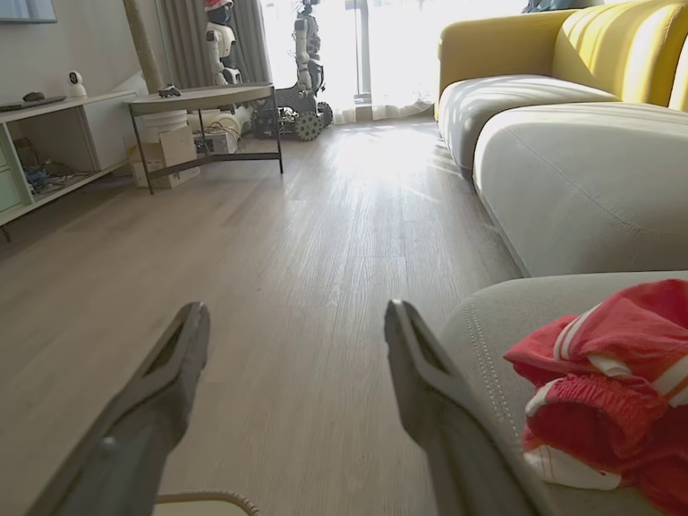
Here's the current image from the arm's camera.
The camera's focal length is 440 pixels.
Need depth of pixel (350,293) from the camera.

1.21 m.

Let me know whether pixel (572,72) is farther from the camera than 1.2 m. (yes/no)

Yes.

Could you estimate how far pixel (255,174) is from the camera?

2.41 m.

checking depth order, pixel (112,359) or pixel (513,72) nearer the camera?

Pixel (112,359).

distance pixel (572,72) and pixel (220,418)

2.29 m.

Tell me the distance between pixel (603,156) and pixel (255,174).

1.80 m.

